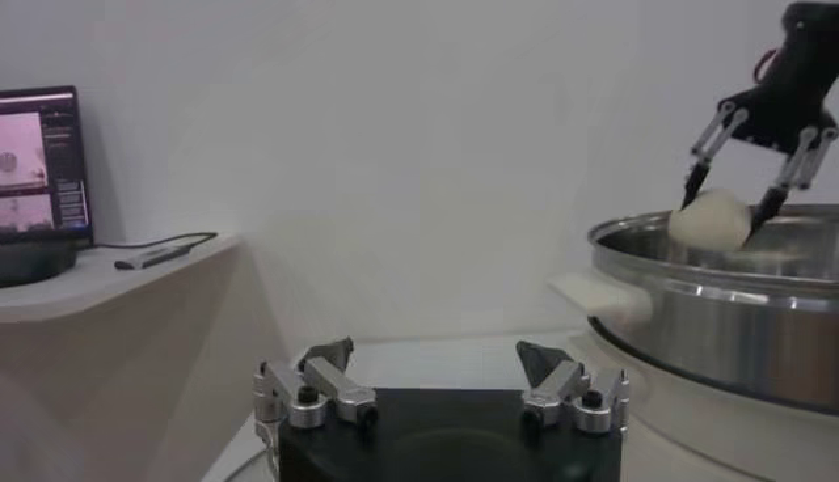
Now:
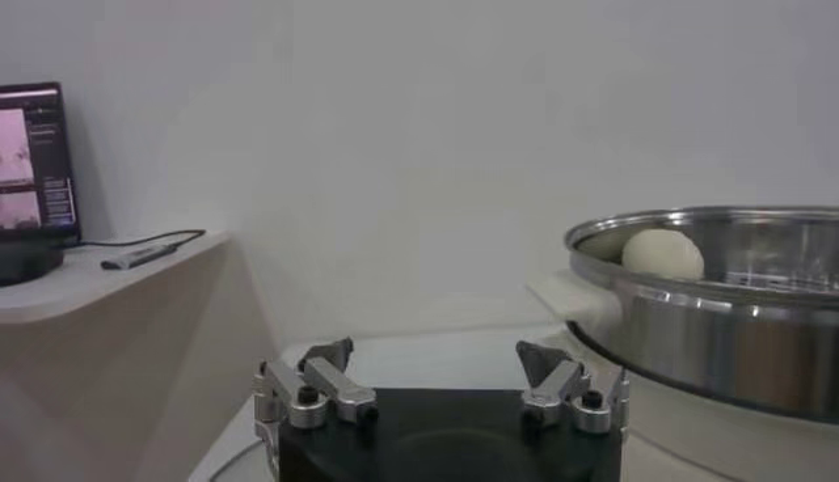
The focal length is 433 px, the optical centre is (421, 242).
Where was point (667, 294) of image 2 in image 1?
[699, 287]
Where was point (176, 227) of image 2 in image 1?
[189, 229]
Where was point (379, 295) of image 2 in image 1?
[390, 298]
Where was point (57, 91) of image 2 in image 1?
[72, 94]
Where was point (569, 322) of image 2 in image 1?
[592, 321]
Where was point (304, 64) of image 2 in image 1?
[316, 66]
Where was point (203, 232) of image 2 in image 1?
[216, 234]
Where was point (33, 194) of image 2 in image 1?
[47, 197]
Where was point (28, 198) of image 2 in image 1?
[41, 201]
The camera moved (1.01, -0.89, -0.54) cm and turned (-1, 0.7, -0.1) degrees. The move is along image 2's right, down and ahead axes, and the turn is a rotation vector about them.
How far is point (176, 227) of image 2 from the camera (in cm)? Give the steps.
In image 1: (189, 229)
Lens distortion: small
Corrected for the turn = (189, 229) rotated by (1, -0.7, 0.1) degrees = (182, 221)
Shift in x = 182 − 176 = 6 px, too small to triangulate
Estimated depth ≈ 71.5 cm
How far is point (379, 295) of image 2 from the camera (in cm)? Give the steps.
In image 1: (390, 298)
Lens distortion: small
Corrected for the turn = (390, 298) rotated by (1, -0.7, 0.1) degrees = (385, 290)
Shift in x = 385 − 379 = 6 px, too small to triangulate
Estimated depth ≈ 72.6 cm
